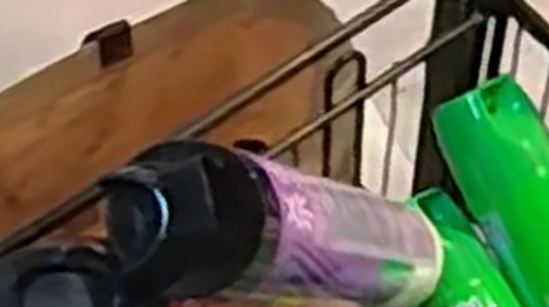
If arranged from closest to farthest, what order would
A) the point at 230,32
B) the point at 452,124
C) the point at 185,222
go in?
the point at 185,222 < the point at 452,124 < the point at 230,32

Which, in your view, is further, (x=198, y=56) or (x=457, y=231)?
(x=198, y=56)

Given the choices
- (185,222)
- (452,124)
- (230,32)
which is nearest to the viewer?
(185,222)

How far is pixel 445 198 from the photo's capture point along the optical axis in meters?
0.742

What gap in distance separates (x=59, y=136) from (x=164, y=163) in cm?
31.8

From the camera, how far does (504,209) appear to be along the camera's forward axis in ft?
2.356

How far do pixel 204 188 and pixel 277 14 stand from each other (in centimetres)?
35.2

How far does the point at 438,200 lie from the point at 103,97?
8.70 inches

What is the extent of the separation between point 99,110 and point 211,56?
8.2cm

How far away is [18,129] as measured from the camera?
74.5 centimetres

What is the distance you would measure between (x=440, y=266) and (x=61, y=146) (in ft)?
0.836

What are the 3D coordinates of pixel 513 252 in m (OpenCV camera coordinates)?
(0.137, 0.057, 0.713)

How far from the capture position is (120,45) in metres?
0.756

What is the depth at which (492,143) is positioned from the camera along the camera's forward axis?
724 mm

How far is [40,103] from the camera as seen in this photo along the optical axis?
2.443ft

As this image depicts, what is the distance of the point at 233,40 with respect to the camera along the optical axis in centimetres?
80.0

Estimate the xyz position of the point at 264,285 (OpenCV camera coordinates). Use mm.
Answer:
(-4, 56, 512)

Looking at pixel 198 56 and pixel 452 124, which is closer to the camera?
pixel 452 124

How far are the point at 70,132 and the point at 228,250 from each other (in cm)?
33.4

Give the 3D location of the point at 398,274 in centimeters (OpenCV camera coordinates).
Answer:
(6.5, 6.4, 65.0)

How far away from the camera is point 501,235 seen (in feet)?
2.350

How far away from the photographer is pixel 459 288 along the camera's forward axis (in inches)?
27.73
